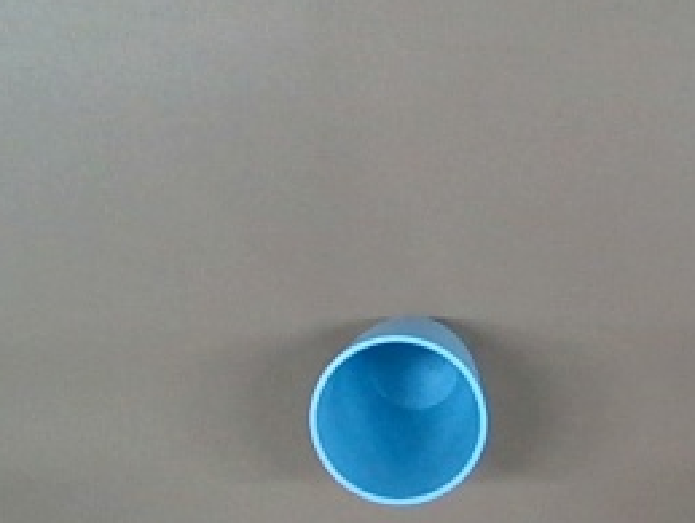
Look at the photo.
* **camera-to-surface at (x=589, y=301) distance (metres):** 0.543
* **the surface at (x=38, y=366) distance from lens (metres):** 0.591
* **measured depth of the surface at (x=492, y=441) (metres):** 0.562
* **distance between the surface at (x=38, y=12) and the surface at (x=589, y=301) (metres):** 0.323
